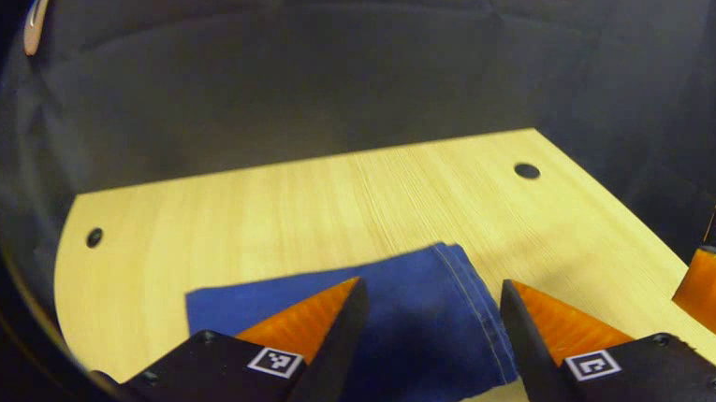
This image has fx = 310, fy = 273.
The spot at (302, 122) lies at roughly 49 cm from the camera.
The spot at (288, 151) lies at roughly 54 cm from the camera.
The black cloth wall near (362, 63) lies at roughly 41 cm from the camera.
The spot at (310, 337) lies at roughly 11 cm from the camera.
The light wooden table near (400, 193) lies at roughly 53 cm from the camera.
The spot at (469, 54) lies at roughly 42 cm from the camera.
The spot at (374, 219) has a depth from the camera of 49 cm.
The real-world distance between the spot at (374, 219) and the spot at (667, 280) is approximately 58 cm.
